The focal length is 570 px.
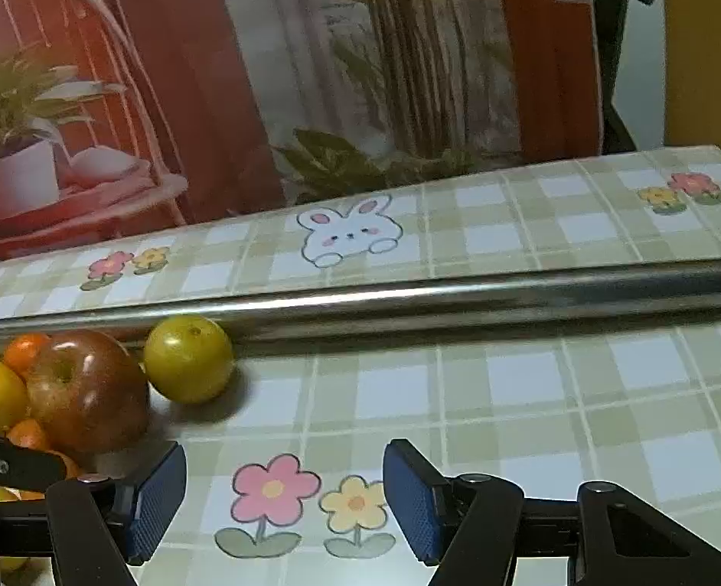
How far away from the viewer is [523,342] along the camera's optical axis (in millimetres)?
287

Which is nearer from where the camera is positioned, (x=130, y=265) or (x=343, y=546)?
(x=343, y=546)

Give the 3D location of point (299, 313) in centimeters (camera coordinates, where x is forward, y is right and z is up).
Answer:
(30.4, -3.2, -1.1)

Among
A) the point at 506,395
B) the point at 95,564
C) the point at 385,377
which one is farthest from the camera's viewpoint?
the point at 385,377

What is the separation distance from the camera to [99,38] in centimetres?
53.3

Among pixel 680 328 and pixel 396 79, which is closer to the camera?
pixel 680 328

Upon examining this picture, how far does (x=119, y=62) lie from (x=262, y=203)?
0.241m

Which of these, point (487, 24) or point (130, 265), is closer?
point (130, 265)

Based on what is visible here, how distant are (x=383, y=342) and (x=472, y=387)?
2.30 inches

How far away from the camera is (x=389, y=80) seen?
588mm

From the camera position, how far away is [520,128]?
61.0 cm

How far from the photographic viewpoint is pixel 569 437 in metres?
0.237

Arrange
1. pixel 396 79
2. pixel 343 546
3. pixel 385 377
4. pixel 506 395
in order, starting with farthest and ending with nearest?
pixel 396 79, pixel 385 377, pixel 506 395, pixel 343 546

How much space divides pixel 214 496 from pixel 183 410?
64mm

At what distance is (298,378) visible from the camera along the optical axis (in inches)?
11.76

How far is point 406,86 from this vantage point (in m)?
0.591

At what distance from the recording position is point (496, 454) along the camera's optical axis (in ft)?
0.781

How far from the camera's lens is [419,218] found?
40.4cm

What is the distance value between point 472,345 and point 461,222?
0.404 ft

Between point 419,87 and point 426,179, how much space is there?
0.109 m

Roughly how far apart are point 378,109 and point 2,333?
442 mm

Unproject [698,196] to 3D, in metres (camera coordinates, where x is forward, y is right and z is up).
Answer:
(0.362, 0.250, 0.071)

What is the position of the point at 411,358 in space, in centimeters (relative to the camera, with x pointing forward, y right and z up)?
(29.3, 2.6, -3.3)
